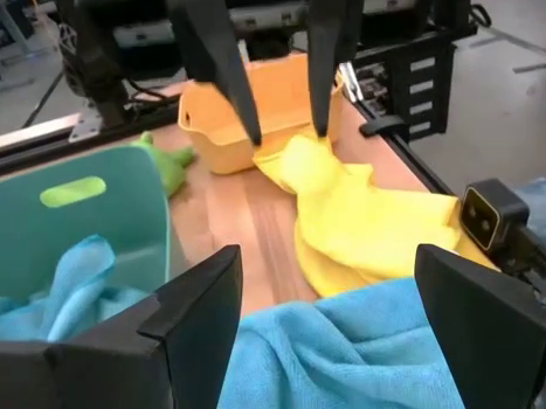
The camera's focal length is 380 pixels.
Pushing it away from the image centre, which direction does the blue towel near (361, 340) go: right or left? Right
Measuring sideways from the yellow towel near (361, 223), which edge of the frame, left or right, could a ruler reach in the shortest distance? Right
